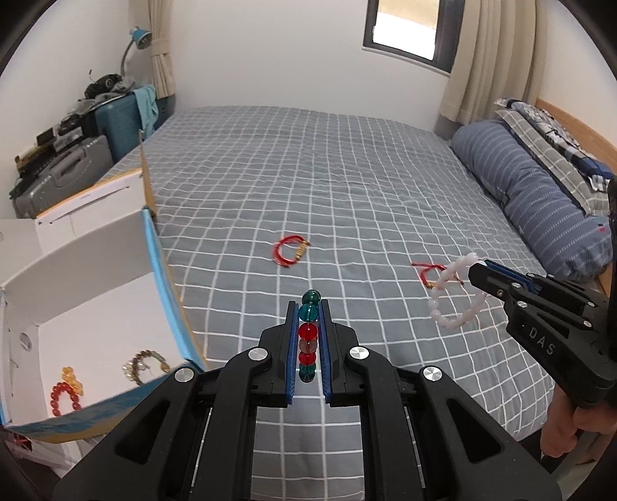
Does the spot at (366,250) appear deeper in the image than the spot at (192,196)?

no

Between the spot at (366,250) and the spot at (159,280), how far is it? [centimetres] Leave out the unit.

34.7

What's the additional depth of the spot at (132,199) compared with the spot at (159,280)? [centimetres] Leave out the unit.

22.1

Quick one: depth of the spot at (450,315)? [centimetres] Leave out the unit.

33.4

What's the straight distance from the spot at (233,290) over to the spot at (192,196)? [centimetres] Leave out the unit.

31.5

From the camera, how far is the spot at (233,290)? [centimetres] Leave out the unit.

33.6

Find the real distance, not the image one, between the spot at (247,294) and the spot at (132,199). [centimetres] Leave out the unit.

36.6

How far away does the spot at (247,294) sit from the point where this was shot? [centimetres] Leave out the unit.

33.5

